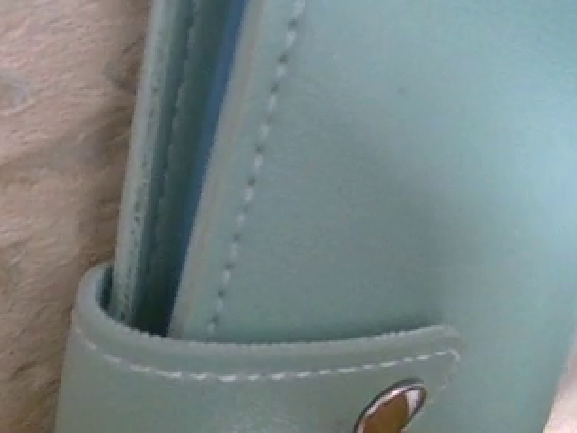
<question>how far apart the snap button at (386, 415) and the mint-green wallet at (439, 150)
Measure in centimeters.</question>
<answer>3.1</answer>
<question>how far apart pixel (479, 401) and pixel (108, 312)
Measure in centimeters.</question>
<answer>5.8</answer>
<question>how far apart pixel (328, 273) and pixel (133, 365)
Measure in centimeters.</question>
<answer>2.3</answer>
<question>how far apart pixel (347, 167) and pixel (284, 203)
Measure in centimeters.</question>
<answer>0.8</answer>
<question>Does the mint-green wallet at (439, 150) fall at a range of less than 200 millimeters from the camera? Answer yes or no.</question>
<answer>Yes</answer>
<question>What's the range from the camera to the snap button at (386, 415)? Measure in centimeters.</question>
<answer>8.7</answer>
